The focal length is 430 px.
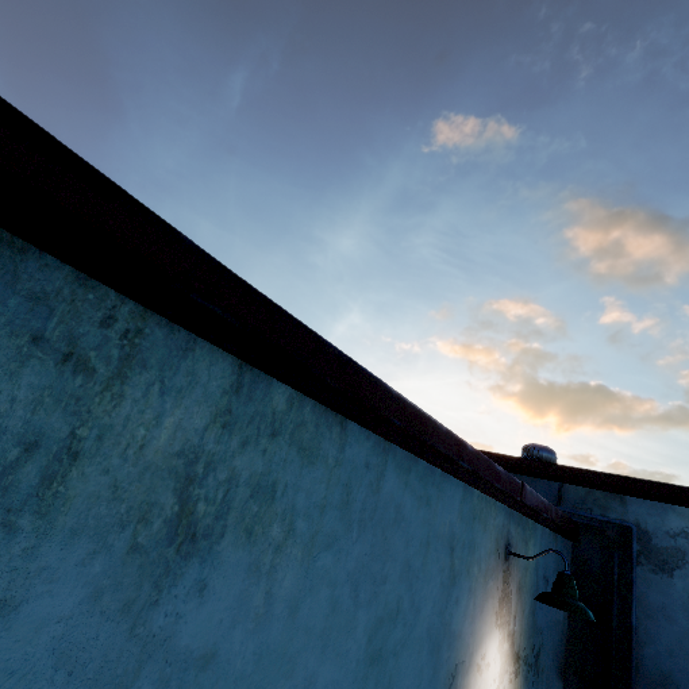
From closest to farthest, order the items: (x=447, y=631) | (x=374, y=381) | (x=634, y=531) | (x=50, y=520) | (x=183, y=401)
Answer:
1. (x=50, y=520)
2. (x=183, y=401)
3. (x=374, y=381)
4. (x=447, y=631)
5. (x=634, y=531)

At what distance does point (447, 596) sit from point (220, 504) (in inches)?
93.4

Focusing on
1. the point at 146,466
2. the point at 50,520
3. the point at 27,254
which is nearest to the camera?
the point at 27,254

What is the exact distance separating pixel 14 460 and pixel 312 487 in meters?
1.28

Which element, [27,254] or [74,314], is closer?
[27,254]

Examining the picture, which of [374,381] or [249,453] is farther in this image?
[374,381]

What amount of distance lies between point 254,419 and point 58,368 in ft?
2.59

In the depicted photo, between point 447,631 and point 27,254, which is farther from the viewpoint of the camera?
point 447,631

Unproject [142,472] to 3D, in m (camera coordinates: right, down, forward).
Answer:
(-0.68, 0.43, 1.43)

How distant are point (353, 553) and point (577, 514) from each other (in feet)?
18.4

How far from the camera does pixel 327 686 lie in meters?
2.23

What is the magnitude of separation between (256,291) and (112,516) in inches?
35.9

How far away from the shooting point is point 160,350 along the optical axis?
147cm

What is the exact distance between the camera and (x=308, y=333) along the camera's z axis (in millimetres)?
1953

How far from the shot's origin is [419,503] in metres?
2.98

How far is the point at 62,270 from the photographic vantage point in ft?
3.99

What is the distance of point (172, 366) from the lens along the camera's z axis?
4.95 ft

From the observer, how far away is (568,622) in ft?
20.9

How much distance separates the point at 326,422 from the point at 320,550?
0.62m

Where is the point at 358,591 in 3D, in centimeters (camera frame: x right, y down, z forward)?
(7, 133, 243)

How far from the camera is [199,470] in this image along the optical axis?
5.28ft

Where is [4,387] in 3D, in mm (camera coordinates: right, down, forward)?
(-913, 115, 1116)

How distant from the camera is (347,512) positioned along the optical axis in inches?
92.3
